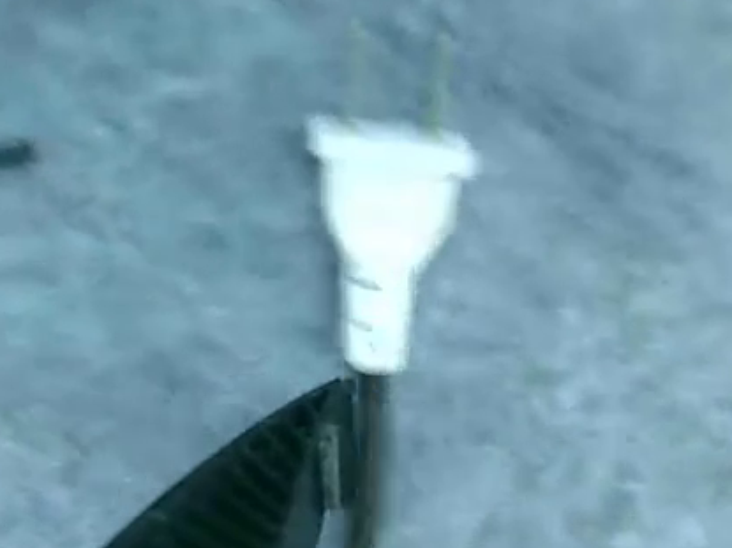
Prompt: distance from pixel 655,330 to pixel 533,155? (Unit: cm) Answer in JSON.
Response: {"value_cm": 3.8}

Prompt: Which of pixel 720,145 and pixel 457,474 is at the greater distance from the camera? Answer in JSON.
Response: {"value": "pixel 457,474"}

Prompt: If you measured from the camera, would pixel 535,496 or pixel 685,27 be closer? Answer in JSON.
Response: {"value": "pixel 685,27"}

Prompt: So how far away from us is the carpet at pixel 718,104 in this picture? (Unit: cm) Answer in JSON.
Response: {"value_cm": 11.7}

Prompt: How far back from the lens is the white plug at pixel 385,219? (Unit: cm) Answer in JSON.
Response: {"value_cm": 12.7}

